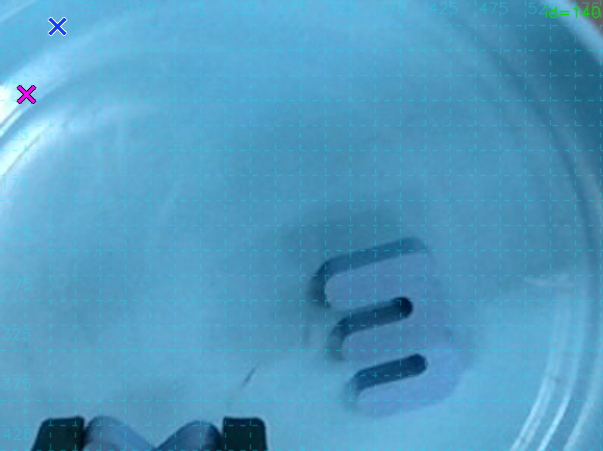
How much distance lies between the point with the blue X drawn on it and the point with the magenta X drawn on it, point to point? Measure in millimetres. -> 17 mm
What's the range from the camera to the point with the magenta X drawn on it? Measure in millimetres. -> 188 mm
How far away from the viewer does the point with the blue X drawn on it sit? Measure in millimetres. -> 181 mm
